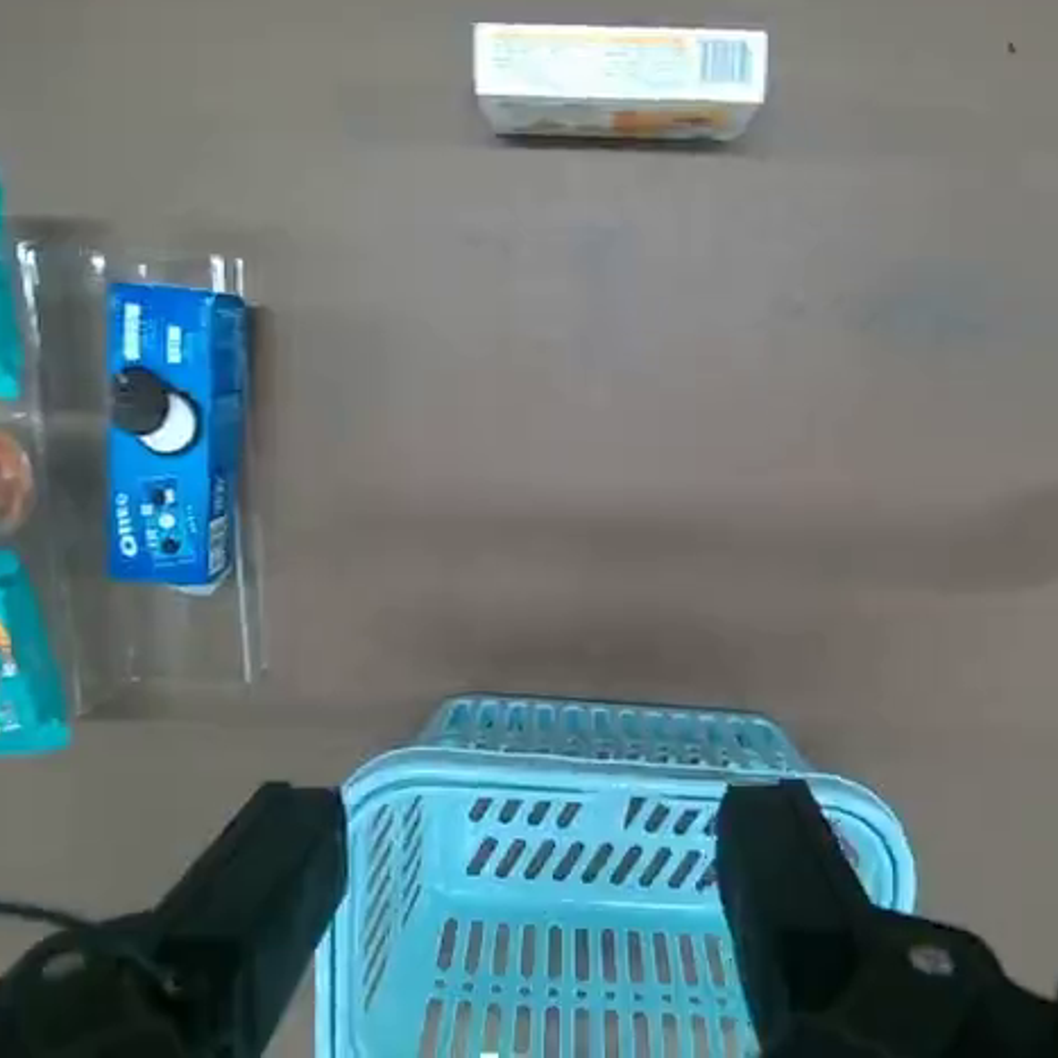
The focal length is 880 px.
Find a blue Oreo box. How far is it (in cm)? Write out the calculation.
Position in the image: (175, 338)
Endpoints: (176, 286), (176, 585)
Size in pixels = 585 - 286 = 299 px
Actual size ≈ 17.6 cm
Depth = focal length × actual size / size in pixels = 880 × 17.6 / 299 = 51.8 cm
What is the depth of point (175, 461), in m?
0.513
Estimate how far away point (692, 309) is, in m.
0.582
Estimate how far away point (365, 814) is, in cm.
46.2
